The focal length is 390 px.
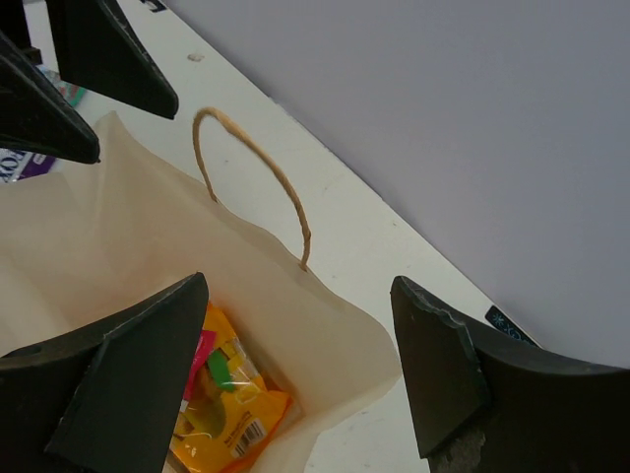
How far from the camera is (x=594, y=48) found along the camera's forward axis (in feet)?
1.241

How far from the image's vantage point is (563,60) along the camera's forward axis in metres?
0.400

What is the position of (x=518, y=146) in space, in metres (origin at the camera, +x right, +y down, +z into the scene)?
(0.256, -0.121, 0.482)

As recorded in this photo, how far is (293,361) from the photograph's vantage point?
0.382 metres

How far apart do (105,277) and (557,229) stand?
55.0 cm

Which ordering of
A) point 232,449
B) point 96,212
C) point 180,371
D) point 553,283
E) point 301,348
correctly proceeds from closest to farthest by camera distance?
point 180,371 → point 96,212 → point 301,348 → point 232,449 → point 553,283

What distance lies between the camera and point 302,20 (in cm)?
60.7

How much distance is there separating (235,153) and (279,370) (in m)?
0.390

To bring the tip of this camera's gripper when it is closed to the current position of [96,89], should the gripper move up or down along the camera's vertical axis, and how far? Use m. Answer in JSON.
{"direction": "up", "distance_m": 0.107}

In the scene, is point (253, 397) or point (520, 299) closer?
point (253, 397)

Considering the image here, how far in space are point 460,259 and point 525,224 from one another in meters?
0.140

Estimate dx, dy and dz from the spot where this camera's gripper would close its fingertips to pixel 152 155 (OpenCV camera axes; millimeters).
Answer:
(-110, -79, 125)

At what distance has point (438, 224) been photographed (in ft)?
2.115

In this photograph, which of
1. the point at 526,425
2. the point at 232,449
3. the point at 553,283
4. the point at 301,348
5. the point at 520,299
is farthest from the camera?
the point at 520,299

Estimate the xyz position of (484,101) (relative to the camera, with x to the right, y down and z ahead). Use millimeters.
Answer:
(213, -176, 480)

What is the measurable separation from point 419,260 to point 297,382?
33.1 centimetres

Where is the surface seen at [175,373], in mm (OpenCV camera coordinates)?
(-42, 40, 116)

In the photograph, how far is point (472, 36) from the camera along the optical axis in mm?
449

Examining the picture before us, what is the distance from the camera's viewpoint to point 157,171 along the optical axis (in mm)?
288

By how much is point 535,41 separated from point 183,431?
1.800ft

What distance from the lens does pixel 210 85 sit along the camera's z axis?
0.731 metres

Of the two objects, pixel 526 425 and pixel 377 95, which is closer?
pixel 526 425

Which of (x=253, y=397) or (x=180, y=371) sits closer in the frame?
(x=180, y=371)

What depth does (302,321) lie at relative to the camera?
32.1 cm

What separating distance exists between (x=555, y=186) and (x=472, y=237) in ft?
0.514

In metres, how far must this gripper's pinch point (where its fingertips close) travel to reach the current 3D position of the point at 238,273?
0.220

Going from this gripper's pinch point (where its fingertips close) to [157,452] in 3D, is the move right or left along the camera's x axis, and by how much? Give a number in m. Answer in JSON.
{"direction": "left", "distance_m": 0.037}
